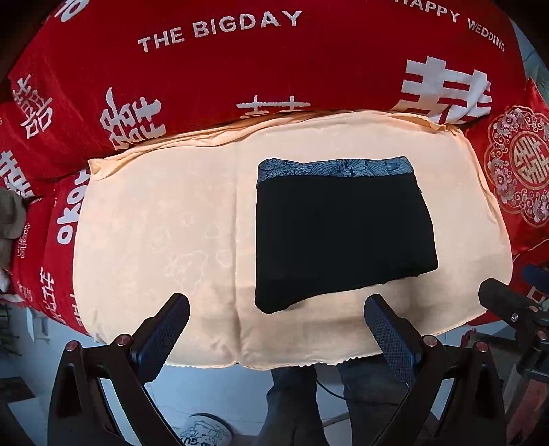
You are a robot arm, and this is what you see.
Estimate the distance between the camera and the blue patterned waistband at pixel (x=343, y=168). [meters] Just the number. 0.305
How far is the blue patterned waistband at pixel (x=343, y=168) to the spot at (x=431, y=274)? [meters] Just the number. 0.245
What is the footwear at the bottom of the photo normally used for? Wearing on the foot
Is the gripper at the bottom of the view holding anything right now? No, its fingers are open and empty
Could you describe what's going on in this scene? A folded black cloth item with a blue patterned band along its top lies on a peach cloth. Behind and beside it is red fabric printed with white lettering, including wedding messages. Black gripper fingers reach in from below, and someone's legs are visible at the bottom.
